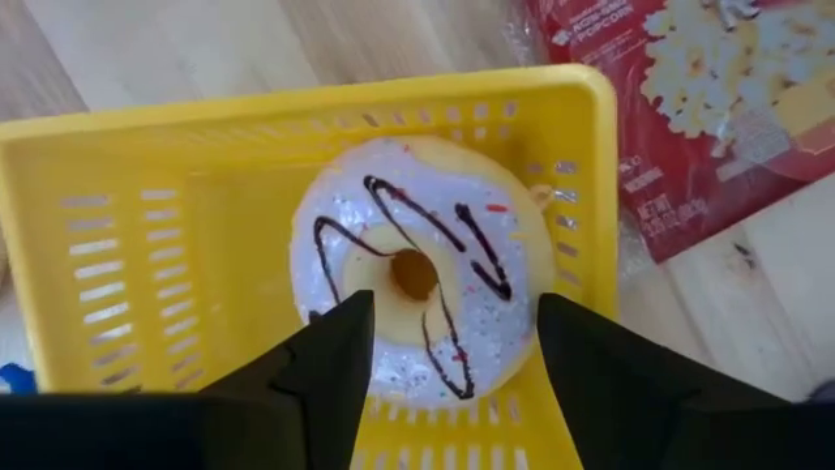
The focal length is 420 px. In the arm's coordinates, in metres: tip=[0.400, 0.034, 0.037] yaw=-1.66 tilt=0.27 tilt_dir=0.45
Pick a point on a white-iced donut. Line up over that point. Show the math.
White-iced donut: pixel (424, 282)
Where the gripper would land: (459, 305)
Gap right in the picture ≈ -0.011 m
Gap up in the picture ≈ 0.001 m
Picture right, in the arm's axes = (cos(yaw), sin(yaw)) = (cos(-1.66), sin(-1.66)) = (-0.089, -0.996)
Picture up, in the arm's axes = (-sin(yaw), cos(yaw)) = (0.996, -0.089)
Move = gap right × picture right + gap up × picture up = -0.011 × (-0.089, -0.996) + 0.001 × (0.996, -0.089) = (0.002, 0.011) m
Target = tip + move = (0.400, 0.034) + (0.002, 0.011) = (0.402, 0.045) m
Length of the move = √(0.002² + 0.011²) = 0.011 m
Lined up already (within 0.02 m)? 0.011 < 0.02, so yes
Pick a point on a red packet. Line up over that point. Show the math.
Red packet: pixel (690, 90)
Where the gripper would land: (459, 305)
Gap right in the picture ≈ 0.066 m
Gap up in the picture ≈ 0.060 m
Picture right, in the arm's axes = (cos(yaw), sin(yaw)) = (cos(-1.66), sin(-1.66)) = (-0.089, -0.996)
Picture up, in the arm's axes = (-sin(yaw), cos(yaw)) = (0.996, -0.089)
Move = gap right × picture right + gap up × picture up = 0.066 × (-0.089, -0.996) + 0.060 × (0.996, -0.089) = (0.054, -0.071) m
Target = tip + move = (0.400, 0.034) + (0.054, -0.071) = (0.454, -0.037) m
Length of the move = √(0.054² + (-0.071)²) = 0.089 m
Lined up already (within 0.02 m)? 0.089 ≥ 0.02, so no
